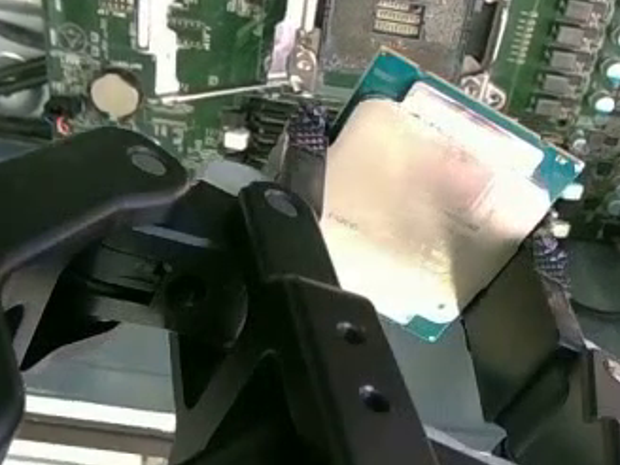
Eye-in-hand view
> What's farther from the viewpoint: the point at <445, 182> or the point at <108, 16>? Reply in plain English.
I think the point at <108, 16>.
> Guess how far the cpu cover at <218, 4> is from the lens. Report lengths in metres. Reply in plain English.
It's about 0.307 meters away.
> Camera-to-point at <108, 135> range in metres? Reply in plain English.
About 0.107 meters.
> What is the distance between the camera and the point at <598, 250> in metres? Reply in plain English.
Roughly 0.348 meters from the viewpoint.
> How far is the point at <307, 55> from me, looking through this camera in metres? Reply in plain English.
0.307 meters.
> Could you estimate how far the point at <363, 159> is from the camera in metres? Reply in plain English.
Approximately 0.139 meters.
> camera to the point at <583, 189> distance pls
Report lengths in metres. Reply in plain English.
Depth: 0.336 meters.
